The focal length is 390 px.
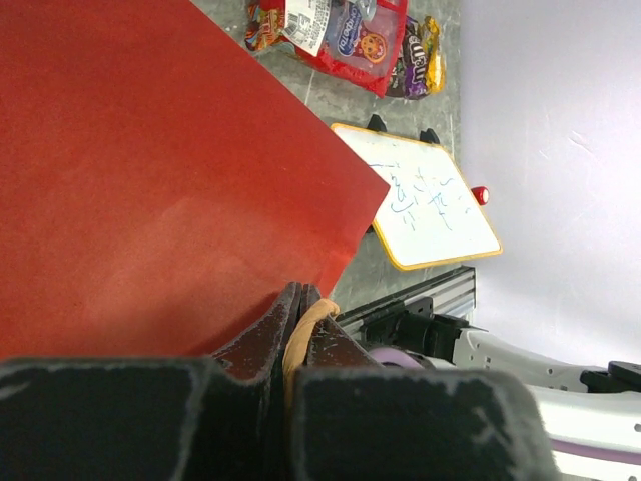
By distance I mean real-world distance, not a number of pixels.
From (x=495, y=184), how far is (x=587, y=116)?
195 mm

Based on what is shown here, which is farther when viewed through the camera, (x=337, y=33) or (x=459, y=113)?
(x=459, y=113)

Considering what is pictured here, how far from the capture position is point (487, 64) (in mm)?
778

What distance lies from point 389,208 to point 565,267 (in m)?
0.47

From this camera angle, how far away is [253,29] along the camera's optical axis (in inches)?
16.16

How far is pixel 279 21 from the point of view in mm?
395

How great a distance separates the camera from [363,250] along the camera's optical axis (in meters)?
0.60

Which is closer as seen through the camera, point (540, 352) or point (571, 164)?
point (571, 164)

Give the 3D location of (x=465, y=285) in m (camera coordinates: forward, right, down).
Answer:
(0.846, 0.315, 0.090)

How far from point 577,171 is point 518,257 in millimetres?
194

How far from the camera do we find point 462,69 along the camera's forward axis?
2.672ft

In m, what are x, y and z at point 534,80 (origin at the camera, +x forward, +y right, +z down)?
(0.723, 0.401, -0.303)

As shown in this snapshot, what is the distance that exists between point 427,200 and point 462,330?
0.19 m

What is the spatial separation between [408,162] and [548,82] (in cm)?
36.0

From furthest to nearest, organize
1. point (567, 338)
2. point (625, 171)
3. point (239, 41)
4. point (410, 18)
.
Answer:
point (567, 338), point (625, 171), point (410, 18), point (239, 41)

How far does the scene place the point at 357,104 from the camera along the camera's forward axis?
568mm

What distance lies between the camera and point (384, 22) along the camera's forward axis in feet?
1.64

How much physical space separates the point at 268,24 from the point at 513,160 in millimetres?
578

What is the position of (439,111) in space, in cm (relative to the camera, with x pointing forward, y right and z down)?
(72.8, 22.3, -24.5)

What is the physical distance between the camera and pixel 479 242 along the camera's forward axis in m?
0.59

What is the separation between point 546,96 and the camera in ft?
2.34

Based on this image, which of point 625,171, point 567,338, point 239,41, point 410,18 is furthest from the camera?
point 567,338
